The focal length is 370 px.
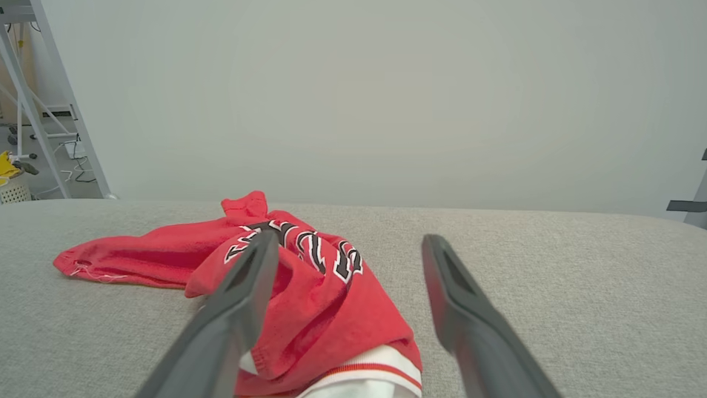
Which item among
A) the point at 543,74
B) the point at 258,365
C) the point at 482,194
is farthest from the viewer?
the point at 482,194

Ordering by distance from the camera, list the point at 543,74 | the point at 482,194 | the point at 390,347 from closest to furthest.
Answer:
the point at 390,347
the point at 543,74
the point at 482,194

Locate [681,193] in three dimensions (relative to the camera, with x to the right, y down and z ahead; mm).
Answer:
(542, -10, 613)

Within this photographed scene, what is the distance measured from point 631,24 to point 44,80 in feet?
11.491

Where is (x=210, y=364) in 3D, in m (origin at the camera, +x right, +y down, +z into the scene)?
(-0.027, 0.032, 0.067)

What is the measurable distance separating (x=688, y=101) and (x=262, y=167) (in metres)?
0.708

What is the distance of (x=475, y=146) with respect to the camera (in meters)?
0.636

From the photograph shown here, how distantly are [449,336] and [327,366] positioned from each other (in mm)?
123

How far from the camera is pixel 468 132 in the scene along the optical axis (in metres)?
0.628

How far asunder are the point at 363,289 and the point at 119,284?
0.256 meters

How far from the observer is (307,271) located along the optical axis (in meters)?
0.190

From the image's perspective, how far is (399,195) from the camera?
701 mm

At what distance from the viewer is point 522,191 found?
2.155 feet

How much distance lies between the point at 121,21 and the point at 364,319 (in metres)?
0.732

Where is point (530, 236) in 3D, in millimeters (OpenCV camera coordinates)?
(192, 41, 403)

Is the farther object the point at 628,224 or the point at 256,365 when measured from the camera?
the point at 628,224

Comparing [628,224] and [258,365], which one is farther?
[628,224]

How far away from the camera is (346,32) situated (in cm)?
59.0

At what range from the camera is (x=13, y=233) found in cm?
43.2

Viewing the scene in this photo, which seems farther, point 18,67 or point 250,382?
point 18,67

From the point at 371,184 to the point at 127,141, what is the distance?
53.4cm

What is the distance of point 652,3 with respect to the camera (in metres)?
0.506

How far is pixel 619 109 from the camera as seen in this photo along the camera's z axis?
1.881 feet
